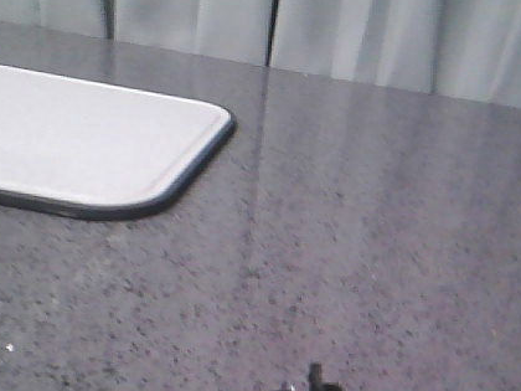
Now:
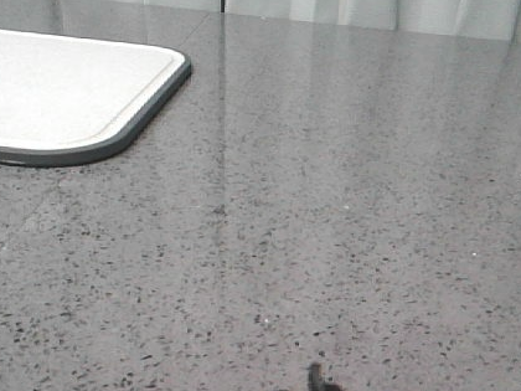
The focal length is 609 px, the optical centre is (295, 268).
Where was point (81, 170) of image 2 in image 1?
[128, 226]
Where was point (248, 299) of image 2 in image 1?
[276, 365]
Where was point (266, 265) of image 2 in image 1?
[294, 331]
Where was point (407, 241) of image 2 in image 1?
[429, 315]
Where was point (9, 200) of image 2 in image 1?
[61, 252]
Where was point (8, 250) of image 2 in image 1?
[57, 302]
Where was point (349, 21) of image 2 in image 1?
[387, 82]
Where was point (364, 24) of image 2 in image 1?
[400, 87]
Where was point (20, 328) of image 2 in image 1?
[66, 381]
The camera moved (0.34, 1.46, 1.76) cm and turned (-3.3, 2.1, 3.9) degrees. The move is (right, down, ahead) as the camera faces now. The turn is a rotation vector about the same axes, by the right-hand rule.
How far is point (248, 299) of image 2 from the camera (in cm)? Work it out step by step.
Same point in image 1: (276, 365)
Lens distortion: small
Corrected for the turn = (276, 365) rotated by (3.3, -2.1, -3.9) degrees = (259, 331)
Shift in y = 331 - 299 = 32 px
Pixels from centre = 331 - 268 = 63 px
Depth = (focal length * move down - pixels from centre * move ahead) / shift = (609 * 1.46 - 63 * 1.76) / 32 = (889.14 - 110.88) / 32 = 778.26 / 32 = 24.3 cm
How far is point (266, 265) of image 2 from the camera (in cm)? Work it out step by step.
Same point in image 1: (294, 331)
Lens distortion: small
Corrected for the turn = (294, 331) rotated by (3.3, -2.1, -3.9) degrees = (275, 296)
Shift in y = 296 - 265 = 31 px
Pixels from centre = 296 - 268 = 28 px
Depth = (focal length * move down - pixels from centre * move ahead) / shift = (609 * 1.46 - 28 * 1.76) / 31 = (889.14 - 49.28) / 31 = 839.86 / 31 = 27.1 cm
